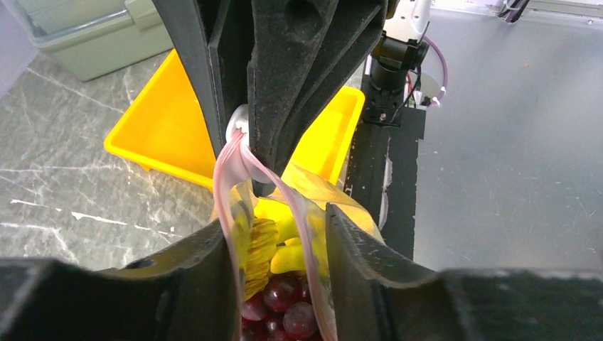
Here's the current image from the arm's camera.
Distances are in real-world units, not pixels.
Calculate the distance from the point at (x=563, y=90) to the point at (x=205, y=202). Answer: 711mm
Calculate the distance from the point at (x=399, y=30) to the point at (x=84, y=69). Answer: 588mm
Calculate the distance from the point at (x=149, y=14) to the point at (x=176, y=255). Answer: 616mm
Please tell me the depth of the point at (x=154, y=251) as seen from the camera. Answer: 471mm
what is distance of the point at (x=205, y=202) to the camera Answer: 505mm
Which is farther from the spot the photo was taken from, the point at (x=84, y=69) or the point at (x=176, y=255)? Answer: the point at (x=84, y=69)
